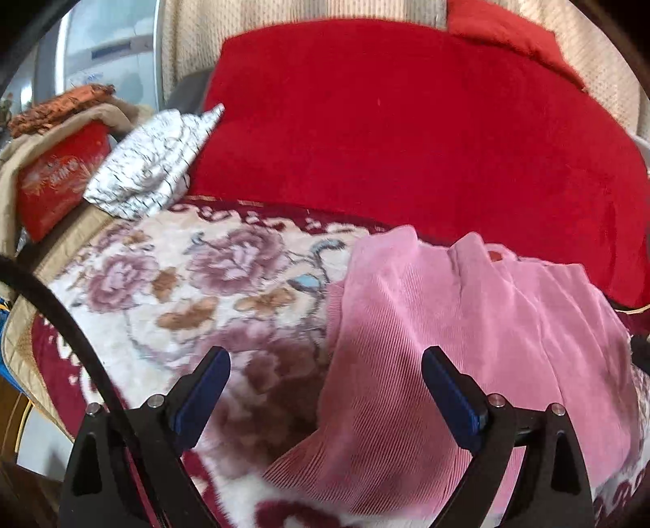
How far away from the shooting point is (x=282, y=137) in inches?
17.07

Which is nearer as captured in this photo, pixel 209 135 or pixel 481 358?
pixel 481 358

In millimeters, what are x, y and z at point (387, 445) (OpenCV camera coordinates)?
(33, 87, 107)

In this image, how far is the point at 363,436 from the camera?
0.111 metres

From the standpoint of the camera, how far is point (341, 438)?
0.111 m

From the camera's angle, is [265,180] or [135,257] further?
[265,180]

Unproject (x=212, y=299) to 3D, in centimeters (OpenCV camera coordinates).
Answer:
(-12.0, 2.1, 24.9)

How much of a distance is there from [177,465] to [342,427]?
94 millimetres

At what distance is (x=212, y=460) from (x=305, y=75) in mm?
635

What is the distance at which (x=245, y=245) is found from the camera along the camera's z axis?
325 millimetres

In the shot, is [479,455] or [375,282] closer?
[479,455]

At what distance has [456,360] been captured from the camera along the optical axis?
0.163m

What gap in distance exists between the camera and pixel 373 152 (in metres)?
0.396

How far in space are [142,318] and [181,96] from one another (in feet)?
2.794

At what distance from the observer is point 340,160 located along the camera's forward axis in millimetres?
412

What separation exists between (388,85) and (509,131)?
10.19 inches

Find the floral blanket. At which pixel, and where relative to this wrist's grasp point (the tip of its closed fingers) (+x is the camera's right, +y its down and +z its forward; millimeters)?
(183, 284), offset (-168, -29, 134)

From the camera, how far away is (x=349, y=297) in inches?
7.70
